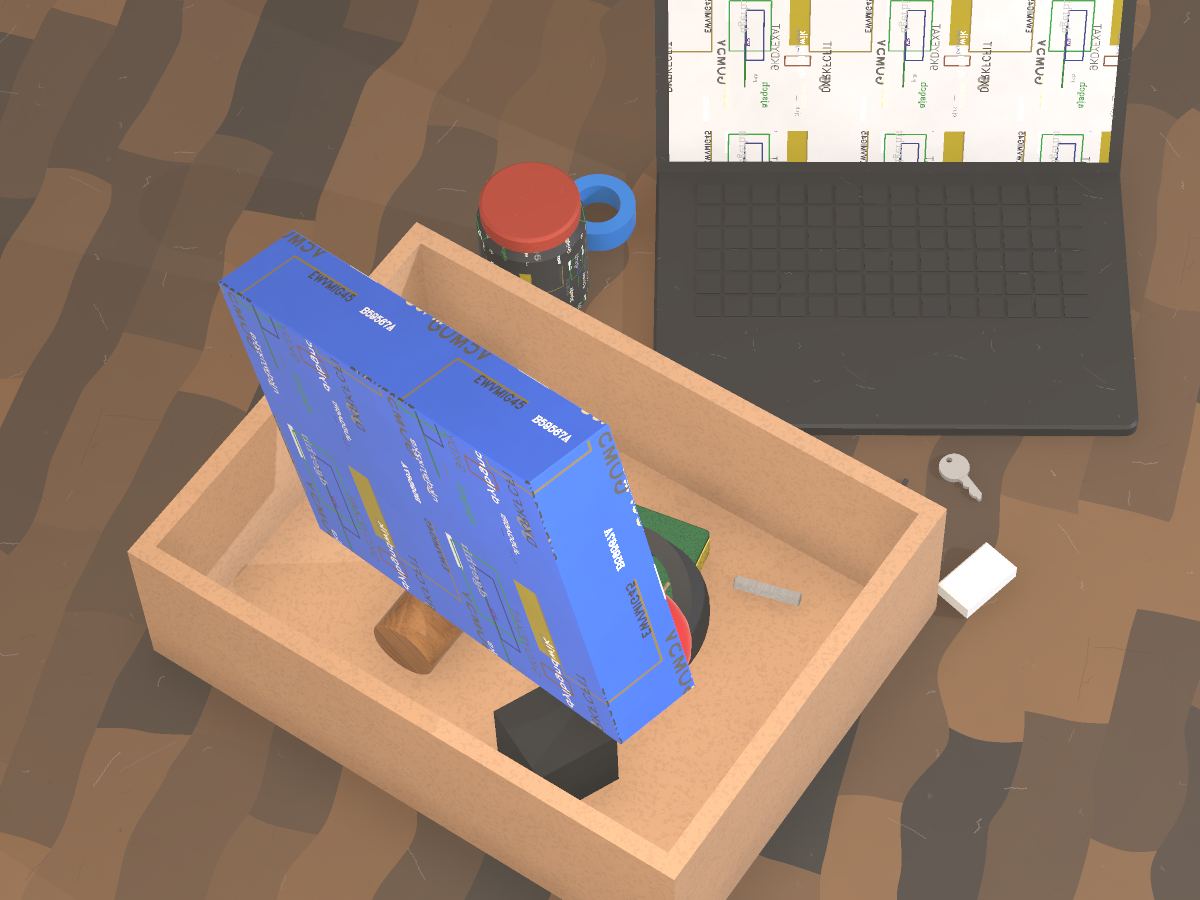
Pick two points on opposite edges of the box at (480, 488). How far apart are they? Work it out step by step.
Actual size ≈ 33.5 cm
Opposite edges: (228, 307), (675, 628)
Size in pixels = √((675 - 228)² + (628 - 307)²) = 550 px
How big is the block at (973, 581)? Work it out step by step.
Actual size ≈ 4.8 cm
Opposite edges: (949, 603), (1003, 556)
Size in pixels = √((1003 - 949)² + (603 - 556)²) = 72 px
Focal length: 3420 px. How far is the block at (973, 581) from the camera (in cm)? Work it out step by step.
Depth = focal length × actual size / size in pixels = 3420 × 4.8 / 72 = 228.0 cm
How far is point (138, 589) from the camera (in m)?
2.12
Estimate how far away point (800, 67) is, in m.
2.31
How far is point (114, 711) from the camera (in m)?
2.16
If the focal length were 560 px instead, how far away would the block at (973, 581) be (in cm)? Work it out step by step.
Depth = focal length × actual size / size in pixels = 560 × 4.8 / 72 = 37.3 cm
